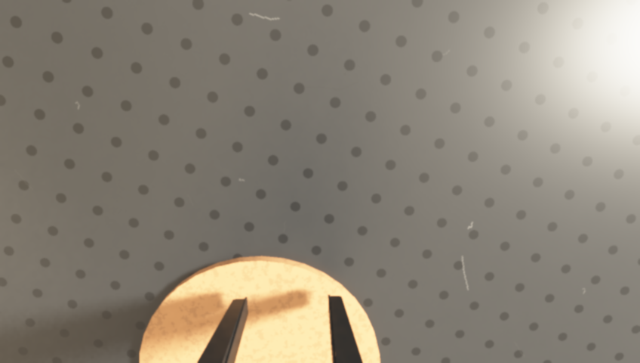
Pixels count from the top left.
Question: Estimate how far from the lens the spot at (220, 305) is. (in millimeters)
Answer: Roughly 138mm.

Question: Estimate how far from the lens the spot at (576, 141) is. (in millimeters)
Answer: Roughly 132mm.

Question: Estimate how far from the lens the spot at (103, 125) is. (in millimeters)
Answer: Roughly 128mm.

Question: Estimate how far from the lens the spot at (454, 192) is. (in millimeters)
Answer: Roughly 135mm.

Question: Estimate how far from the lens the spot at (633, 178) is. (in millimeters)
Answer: Roughly 136mm.

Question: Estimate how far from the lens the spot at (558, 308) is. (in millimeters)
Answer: Roughly 146mm.

